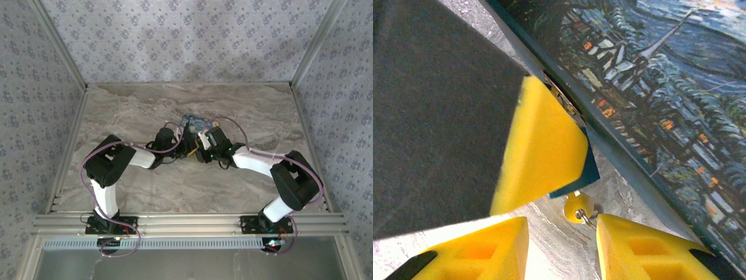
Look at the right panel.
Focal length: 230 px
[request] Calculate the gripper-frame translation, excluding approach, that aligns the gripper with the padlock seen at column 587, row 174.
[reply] right: 0.009 m and up: 0.024 m
